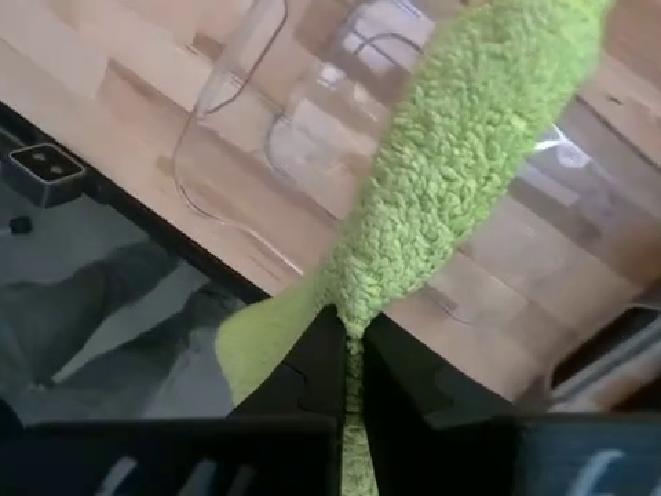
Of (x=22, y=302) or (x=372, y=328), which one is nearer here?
(x=372, y=328)

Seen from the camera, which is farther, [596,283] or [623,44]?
[596,283]

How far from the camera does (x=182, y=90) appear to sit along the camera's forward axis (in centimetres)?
34.4

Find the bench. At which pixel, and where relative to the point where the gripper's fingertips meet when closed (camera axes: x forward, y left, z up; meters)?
[70, 57], offset (0.245, 0.219, 0.175)

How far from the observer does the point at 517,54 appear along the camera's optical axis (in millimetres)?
97

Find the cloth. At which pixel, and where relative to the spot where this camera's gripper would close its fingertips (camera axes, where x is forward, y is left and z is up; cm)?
(468, 166), offset (-1.2, -2.4, 3.6)

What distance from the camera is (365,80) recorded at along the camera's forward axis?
313 millimetres

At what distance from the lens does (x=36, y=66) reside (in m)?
0.36

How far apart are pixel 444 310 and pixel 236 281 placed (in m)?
0.18

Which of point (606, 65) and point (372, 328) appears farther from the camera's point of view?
point (606, 65)

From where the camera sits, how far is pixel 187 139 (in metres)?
0.36

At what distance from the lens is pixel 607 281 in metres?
0.33

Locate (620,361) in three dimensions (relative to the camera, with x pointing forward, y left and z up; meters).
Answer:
(0.319, -0.203, -0.080)

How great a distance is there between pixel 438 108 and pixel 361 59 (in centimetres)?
23.2

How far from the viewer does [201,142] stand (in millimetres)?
357

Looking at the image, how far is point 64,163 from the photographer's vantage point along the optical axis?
367 millimetres

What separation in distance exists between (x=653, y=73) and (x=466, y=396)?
302mm

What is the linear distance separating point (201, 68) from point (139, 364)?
0.67m

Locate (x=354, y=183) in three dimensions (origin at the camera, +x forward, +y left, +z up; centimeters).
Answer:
(34.2, -1.8, 4.9)

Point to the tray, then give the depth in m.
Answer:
[236, 153], 0.354 m
